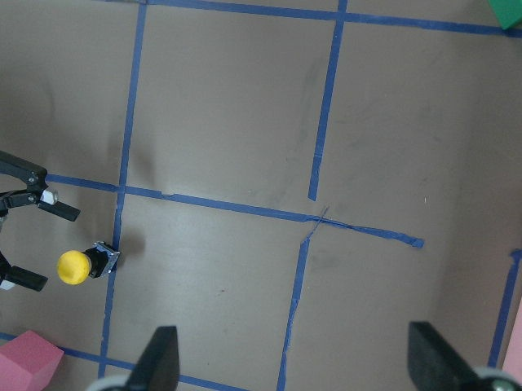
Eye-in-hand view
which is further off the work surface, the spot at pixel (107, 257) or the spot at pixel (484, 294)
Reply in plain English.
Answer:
The spot at pixel (107, 257) is higher.
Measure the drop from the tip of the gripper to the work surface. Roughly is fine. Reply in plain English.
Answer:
The tips are 300 mm up.
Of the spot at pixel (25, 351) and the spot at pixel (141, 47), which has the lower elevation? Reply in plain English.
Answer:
The spot at pixel (141, 47) is lower.
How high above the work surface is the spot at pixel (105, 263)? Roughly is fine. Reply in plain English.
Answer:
Its height is 29 mm.
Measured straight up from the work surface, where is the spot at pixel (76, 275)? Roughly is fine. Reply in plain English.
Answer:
Its height is 72 mm.
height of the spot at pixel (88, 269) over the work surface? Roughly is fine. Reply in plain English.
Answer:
It's 60 mm up.
